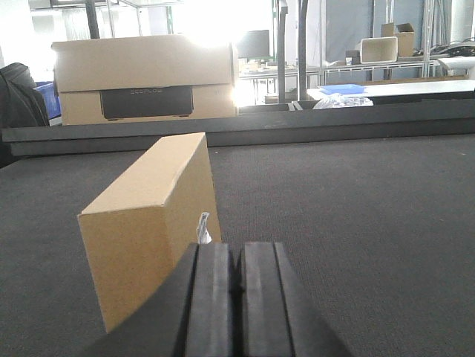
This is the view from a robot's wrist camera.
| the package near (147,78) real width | 21.8 cm |
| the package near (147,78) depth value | 97.8 cm |
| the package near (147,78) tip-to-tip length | 48.6 cm |
